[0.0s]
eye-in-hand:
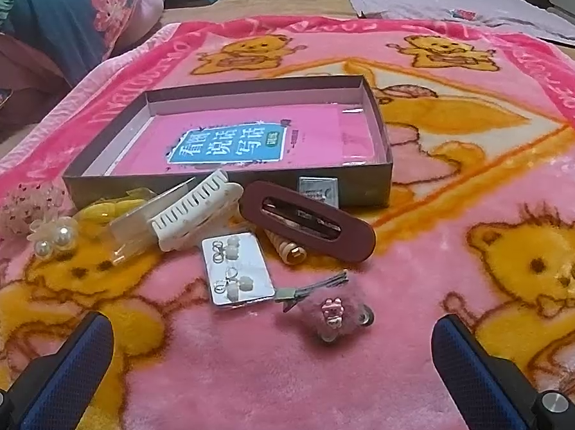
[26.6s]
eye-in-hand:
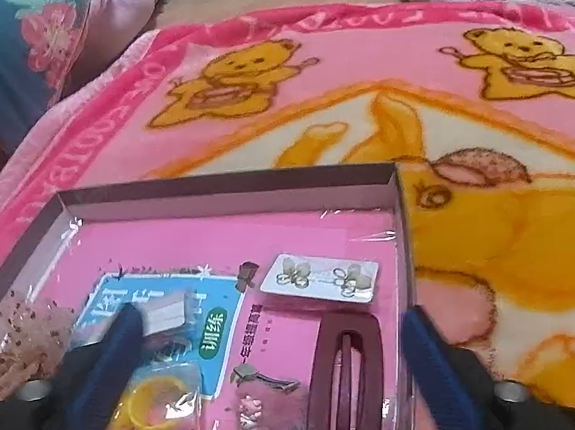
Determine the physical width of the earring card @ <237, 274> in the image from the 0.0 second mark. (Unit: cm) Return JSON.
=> {"answer_cm": 4.1}
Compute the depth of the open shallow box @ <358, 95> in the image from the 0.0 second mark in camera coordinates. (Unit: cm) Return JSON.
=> {"answer_cm": 48.9}
